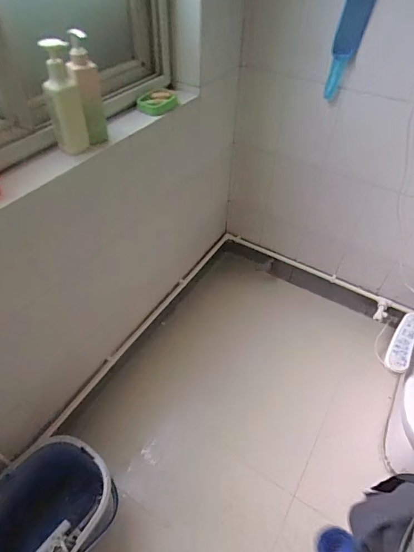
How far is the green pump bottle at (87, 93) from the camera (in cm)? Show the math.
Opposite edges: (70, 28), (104, 143)
Physical span ≈ 29.7 cm
Span in pixels = √((104 − 70)² + (143 − 28)²) = 120 px
Focal length ≈ 360 px
Distance = focal length × physical span / span in pixels = 360 × 29.7 / 120 = 89.1 cm
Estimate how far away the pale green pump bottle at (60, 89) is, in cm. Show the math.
Opposite edges: (48, 38), (76, 155)
Physical span ≈ 28.9 cm
Span in pixels = √((76 − 48)² + (155 − 38)²) = 120 px
Distance = focal length × physical span / span in pixels = 360 × 28.9 / 120 = 86.7 cm
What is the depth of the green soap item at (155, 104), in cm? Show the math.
Opposite edges: (137, 108), (177, 98)
Physical span ≈ 13.0 cm
Span in pixels = √((177 − 137)² + (108 − 98)²) = 41 px
Distance = focal length × physical span / span in pixels = 360 × 13.0 / 41 = 114.1 cm
